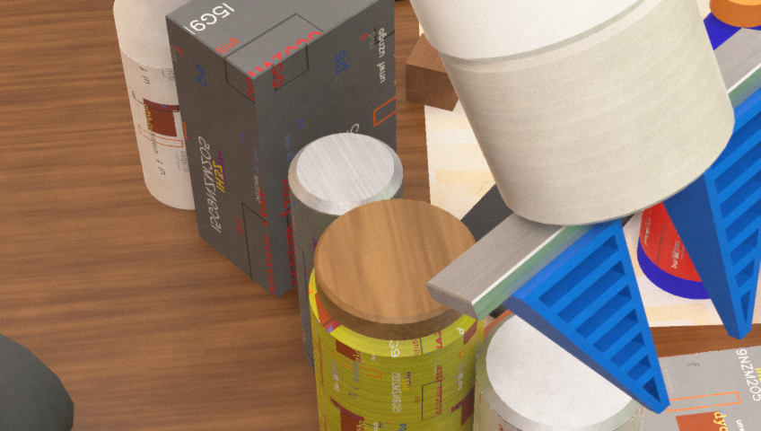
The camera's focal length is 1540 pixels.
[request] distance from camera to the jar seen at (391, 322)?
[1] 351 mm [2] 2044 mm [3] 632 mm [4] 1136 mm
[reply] [3]
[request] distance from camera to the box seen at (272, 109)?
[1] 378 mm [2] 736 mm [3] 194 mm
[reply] [2]
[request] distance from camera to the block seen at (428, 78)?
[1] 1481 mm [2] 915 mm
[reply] [2]
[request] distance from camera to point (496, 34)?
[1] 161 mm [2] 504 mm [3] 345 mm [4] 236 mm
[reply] [3]
